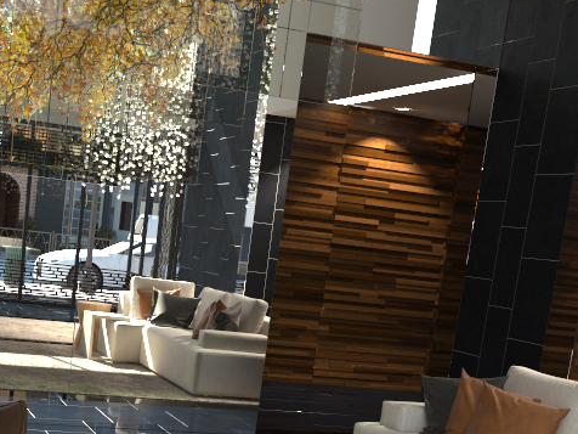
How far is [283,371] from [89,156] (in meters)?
5.17

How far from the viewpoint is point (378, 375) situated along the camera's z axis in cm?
1116

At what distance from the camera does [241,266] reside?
7402 mm

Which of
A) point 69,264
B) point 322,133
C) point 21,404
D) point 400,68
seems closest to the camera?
point 21,404

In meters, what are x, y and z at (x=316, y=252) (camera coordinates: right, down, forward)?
(0.27, 0.37, 10.83)

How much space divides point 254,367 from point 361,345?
3764 millimetres

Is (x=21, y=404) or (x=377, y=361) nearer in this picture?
(x=21, y=404)

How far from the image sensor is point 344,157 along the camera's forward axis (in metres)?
10.9

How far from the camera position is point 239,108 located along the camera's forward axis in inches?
290

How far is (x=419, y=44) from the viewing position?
789cm

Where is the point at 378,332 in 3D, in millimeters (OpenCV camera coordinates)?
(939, 1213, 11122)

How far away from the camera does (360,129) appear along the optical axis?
10978mm

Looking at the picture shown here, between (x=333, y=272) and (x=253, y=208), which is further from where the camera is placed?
(x=333, y=272)

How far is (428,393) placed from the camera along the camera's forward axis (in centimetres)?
588

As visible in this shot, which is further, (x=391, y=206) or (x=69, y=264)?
(x=391, y=206)

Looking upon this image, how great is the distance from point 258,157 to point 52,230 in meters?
1.51

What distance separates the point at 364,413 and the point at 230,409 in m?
2.16

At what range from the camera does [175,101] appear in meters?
6.24

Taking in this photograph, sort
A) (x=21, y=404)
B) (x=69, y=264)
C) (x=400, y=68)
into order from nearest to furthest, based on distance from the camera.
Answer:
(x=21, y=404)
(x=69, y=264)
(x=400, y=68)

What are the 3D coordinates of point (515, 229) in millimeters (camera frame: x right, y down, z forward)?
(1570, 110, 7628)

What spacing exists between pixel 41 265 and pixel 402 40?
299 cm

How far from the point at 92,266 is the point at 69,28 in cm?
167

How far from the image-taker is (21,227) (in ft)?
22.3
